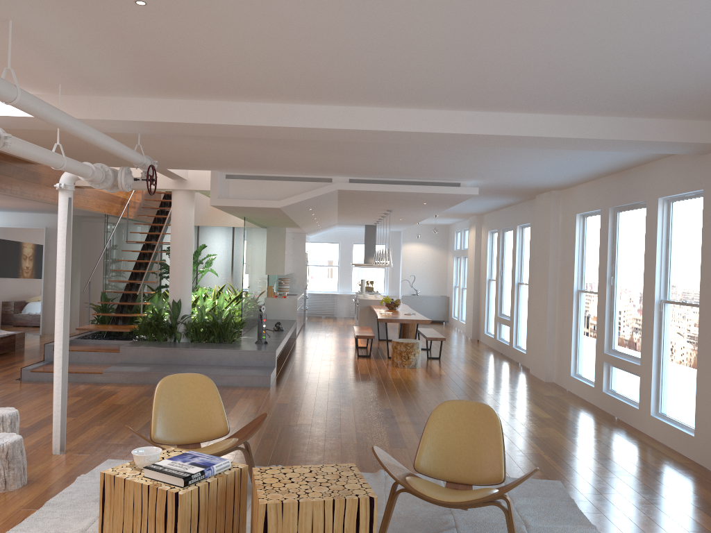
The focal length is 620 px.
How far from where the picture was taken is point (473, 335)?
1342cm

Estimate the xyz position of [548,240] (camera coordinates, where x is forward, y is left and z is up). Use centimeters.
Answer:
(875, -274, 37)

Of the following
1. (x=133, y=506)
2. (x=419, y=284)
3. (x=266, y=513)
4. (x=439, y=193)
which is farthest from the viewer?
(x=419, y=284)

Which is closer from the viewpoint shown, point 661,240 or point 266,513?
point 266,513

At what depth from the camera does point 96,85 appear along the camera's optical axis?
434 centimetres

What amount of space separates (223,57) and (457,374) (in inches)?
258

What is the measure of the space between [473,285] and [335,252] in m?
5.50

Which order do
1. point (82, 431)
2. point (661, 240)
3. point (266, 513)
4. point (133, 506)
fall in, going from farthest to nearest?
point (661, 240) → point (82, 431) → point (133, 506) → point (266, 513)

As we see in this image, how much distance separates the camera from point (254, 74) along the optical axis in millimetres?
3957

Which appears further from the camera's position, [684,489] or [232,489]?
[684,489]

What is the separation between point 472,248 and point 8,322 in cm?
957

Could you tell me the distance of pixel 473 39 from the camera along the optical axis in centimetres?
322

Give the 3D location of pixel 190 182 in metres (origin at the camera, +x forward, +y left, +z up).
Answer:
(8.89, 2.38, 1.22)

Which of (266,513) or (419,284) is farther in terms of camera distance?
(419,284)

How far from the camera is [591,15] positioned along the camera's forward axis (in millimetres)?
2866

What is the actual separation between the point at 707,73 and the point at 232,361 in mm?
6464

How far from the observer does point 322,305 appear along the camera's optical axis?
17.8 m

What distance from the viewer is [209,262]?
12527mm

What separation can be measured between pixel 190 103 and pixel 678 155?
4350mm

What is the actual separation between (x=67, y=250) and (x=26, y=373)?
351 cm

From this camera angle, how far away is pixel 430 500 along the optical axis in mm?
3302

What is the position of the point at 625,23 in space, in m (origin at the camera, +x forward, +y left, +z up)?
(2.94, -1.29, 1.16)

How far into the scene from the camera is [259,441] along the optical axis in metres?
5.45
